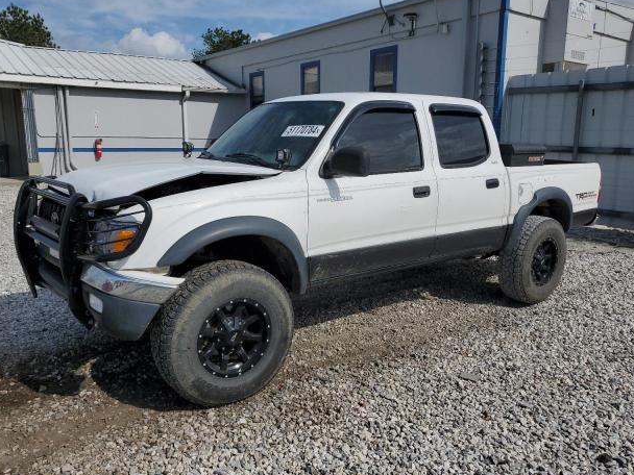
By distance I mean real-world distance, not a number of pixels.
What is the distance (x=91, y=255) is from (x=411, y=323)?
284 cm

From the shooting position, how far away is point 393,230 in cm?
425

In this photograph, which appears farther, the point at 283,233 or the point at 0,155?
the point at 0,155

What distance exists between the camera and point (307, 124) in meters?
4.15

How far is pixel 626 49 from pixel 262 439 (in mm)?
14232

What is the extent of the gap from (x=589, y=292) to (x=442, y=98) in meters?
2.74

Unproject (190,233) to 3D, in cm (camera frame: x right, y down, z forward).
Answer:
(-73, -2, 322)

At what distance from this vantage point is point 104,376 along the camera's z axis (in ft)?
12.4

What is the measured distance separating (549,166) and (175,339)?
4.06 metres

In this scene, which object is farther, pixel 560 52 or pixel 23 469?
pixel 560 52

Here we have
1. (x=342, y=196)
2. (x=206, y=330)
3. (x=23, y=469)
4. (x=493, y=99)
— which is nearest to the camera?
(x=23, y=469)

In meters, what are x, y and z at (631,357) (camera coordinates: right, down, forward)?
(2.37, 0.91, 4.23)

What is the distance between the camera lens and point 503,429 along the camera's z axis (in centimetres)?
320

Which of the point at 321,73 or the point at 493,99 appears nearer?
the point at 493,99

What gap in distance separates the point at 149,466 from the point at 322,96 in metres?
3.01

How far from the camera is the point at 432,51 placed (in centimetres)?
1260

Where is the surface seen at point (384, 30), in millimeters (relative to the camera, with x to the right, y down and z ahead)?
(1649, -5080, 13731)

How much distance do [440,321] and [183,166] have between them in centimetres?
268

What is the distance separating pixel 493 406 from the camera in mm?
3460

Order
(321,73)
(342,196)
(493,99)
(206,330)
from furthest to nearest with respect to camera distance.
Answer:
(321,73) > (493,99) > (342,196) > (206,330)

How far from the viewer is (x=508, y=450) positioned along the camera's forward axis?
9.82ft

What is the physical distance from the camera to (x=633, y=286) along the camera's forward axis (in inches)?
242

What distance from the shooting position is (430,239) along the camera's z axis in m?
4.54
